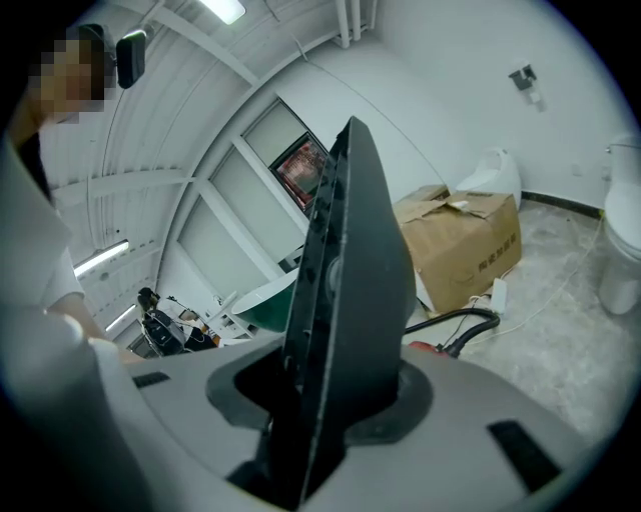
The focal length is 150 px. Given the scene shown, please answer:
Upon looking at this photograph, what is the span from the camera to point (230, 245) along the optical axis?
232.8 centimetres

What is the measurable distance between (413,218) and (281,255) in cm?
197.8

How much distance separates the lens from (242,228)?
2.165 m

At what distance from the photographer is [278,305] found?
171.9cm

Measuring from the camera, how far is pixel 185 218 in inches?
89.37

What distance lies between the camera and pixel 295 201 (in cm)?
201.1

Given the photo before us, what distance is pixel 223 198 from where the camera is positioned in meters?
2.083

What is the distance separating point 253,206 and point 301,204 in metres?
0.722

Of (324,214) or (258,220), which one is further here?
(258,220)

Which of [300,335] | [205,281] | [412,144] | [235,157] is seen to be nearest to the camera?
[300,335]

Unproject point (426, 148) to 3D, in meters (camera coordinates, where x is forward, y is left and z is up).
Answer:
(1.239, -1.136, 1.197)

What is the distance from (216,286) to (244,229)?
159.9 centimetres

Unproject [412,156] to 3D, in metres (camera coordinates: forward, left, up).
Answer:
(1.320, -0.981, 1.107)

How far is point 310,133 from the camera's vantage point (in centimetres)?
157.3

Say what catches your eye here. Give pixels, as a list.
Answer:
- black nozzle (351, 290)

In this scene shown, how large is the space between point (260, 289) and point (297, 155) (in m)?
2.024

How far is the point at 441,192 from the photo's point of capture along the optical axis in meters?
1.020

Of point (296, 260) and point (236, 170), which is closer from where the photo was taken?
point (236, 170)
